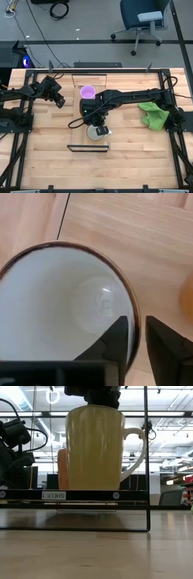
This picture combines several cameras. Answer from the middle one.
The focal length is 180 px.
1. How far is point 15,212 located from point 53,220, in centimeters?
Roughly 6.6 cm in a straight line.
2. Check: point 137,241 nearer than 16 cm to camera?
no
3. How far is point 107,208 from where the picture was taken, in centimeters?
The depth is 23.2 cm.
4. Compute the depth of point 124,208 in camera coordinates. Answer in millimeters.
Approximately 226 mm.
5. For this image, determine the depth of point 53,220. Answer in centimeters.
Maybe 29.5 cm.
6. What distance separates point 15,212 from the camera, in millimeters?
Approximately 311 mm.
